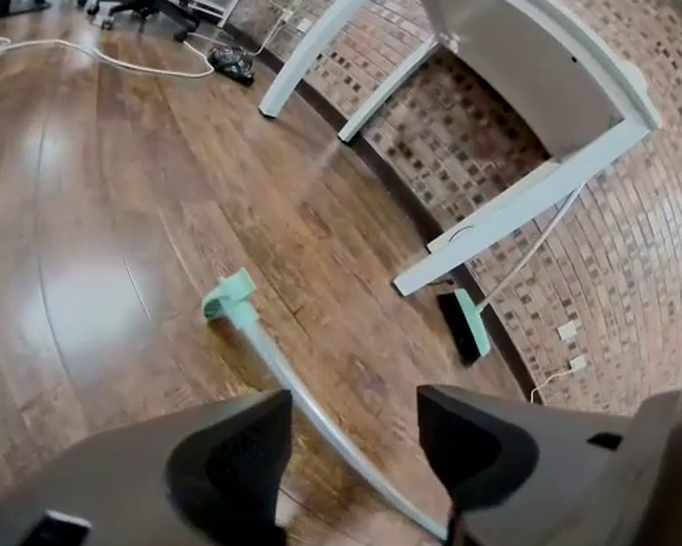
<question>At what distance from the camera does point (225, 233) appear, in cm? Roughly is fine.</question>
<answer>About 28 cm from the camera.</answer>
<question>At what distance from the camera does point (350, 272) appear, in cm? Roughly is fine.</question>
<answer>About 43 cm from the camera.</answer>
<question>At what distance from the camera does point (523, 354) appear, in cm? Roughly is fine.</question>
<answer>About 87 cm from the camera.</answer>
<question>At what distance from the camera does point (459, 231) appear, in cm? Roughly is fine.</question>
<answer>About 83 cm from the camera.</answer>
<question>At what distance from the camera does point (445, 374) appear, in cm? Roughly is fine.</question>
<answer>About 46 cm from the camera.</answer>
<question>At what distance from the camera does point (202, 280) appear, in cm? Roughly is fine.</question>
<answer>About 22 cm from the camera.</answer>
